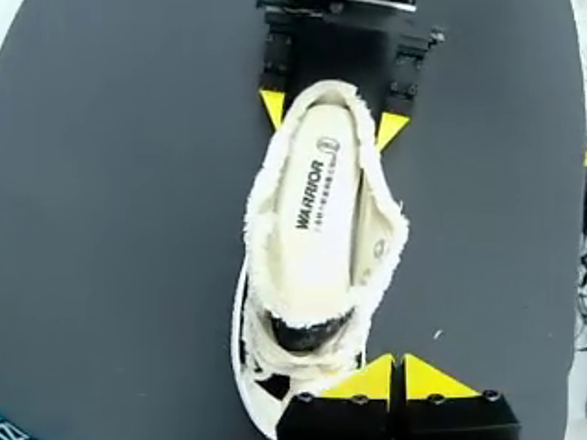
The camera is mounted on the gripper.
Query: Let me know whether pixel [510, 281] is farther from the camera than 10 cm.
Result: yes
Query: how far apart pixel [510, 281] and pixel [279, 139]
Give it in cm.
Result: about 21.5 cm
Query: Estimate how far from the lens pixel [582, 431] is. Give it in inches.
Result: about 35.8 in
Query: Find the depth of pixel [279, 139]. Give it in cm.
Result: about 25.5 cm
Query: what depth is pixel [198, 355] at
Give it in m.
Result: about 0.299 m
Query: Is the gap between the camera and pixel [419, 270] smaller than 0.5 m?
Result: yes
